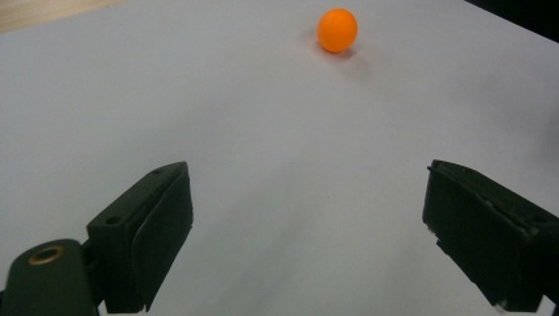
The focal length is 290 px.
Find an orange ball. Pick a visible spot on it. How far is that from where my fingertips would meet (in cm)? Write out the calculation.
Where the fingertips would meet: pixel (304, 177), depth ≈ 11.4 cm
Orange ball: pixel (336, 30), depth ≈ 26.9 cm
Ahead = object depth - fingertip depth = 26.9 - 11.4 = 15.5 cm
Right of the fingertips ≈ 4.4 cm
Down from the fingertips ≈ -12.8 cm
Distance = √(ahead² + right² + down²) = √(15.5² + 4.4² + (-12.8)²) = 20.6 cm
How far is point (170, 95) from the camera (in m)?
0.233
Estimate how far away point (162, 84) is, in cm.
23.9
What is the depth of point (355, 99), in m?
0.259
